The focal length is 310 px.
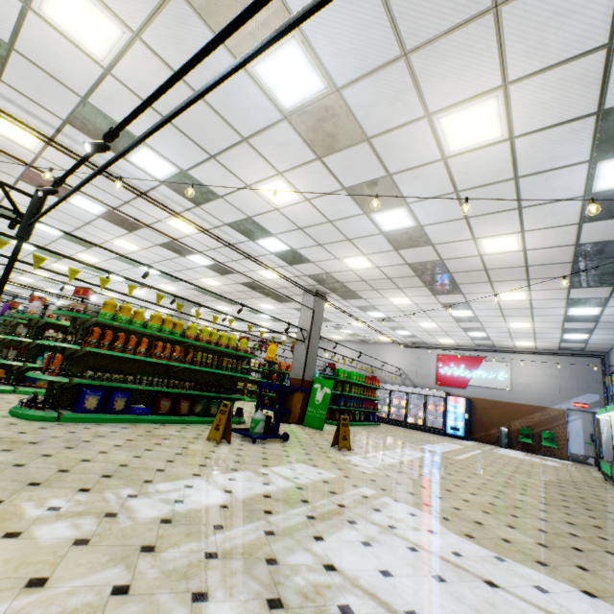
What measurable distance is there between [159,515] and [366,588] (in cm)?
178

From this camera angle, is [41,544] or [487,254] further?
[487,254]

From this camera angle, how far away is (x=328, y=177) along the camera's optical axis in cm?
561

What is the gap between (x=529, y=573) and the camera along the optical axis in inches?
107

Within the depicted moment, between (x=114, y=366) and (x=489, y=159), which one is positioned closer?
(x=489, y=159)

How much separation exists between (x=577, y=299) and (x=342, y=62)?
31.7 feet

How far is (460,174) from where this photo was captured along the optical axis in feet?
16.5

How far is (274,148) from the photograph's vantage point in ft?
16.8

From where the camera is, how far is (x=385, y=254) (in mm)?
8219

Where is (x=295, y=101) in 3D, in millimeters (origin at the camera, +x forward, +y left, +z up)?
(4227, 152, 2833)

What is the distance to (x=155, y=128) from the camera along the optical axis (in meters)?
2.17

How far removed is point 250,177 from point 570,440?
1757 cm

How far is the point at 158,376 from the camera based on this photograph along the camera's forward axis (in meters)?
7.05

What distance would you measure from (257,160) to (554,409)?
17.2m

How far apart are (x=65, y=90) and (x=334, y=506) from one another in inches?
275

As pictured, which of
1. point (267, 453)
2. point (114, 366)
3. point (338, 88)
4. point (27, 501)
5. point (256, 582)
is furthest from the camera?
point (114, 366)

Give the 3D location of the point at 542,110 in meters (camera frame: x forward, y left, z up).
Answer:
(3.81, -2.92, 2.44)

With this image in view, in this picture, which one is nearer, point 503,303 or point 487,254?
point 487,254

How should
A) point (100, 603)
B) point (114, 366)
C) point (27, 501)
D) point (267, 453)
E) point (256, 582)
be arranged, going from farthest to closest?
point (114, 366) → point (267, 453) → point (27, 501) → point (256, 582) → point (100, 603)

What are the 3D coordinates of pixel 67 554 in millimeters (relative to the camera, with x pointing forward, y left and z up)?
(1970, 1536, -1585)

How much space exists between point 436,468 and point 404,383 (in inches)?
494

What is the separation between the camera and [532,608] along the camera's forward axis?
2209mm

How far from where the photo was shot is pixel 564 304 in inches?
375
